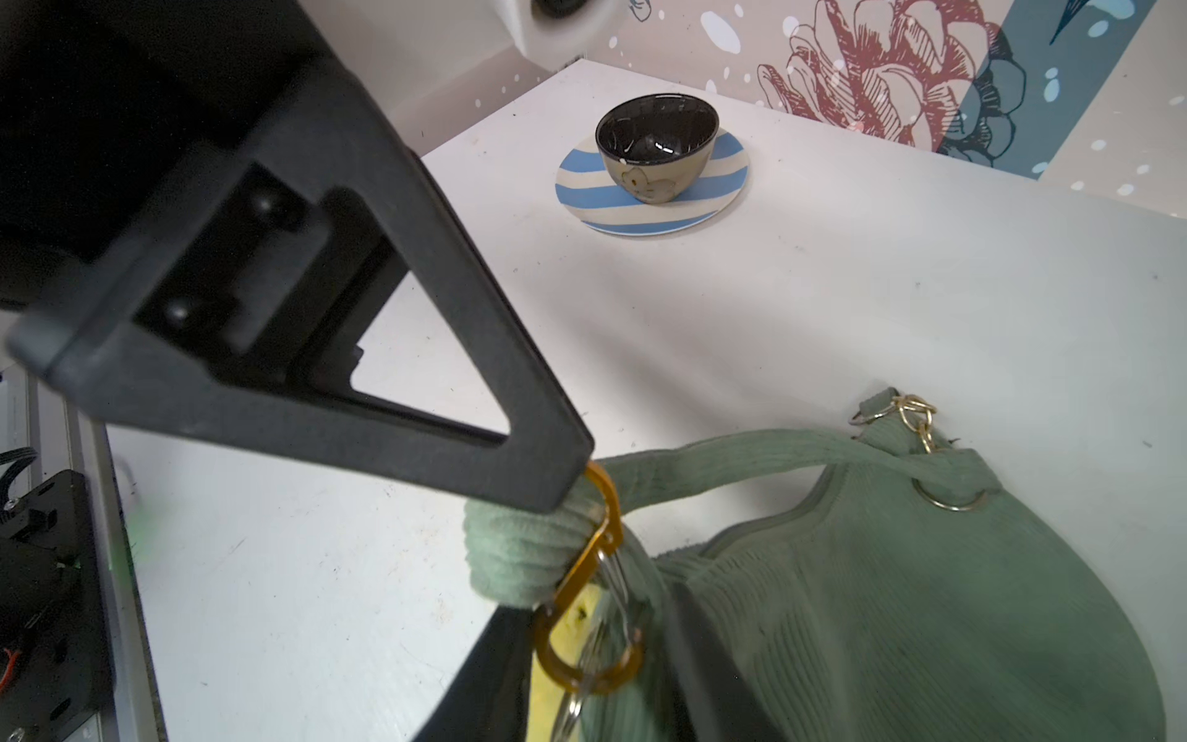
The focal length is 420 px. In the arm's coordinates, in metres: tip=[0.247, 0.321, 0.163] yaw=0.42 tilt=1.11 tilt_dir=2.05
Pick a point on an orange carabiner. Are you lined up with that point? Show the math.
Orange carabiner: pixel (578, 617)
Spot straight below the gripper: (597, 604)
Error right in the image: about -0.003 m
Error up in the image: about -0.003 m
Image right, in the arm's axes = (cos(yaw), sin(yaw)) = (cos(0.42), sin(0.42)) = (0.913, 0.408)
Image up, in the arm's axes = (-sin(yaw), cos(yaw)) = (-0.408, 0.913)
Move = error right * image right + error up * image up = -0.003 * (0.913, 0.408) + (-0.003) * (-0.408, 0.913) = (-0.002, -0.004) m
Target = tip + move = (0.247, 0.321) + (-0.002, -0.004) = (0.245, 0.317) m
Length of the move = sqrt((-0.002)^2 + (-0.004)^2) = 0.004 m
Lined up (within 0.02 m)? 0.004 < 0.02, so yes
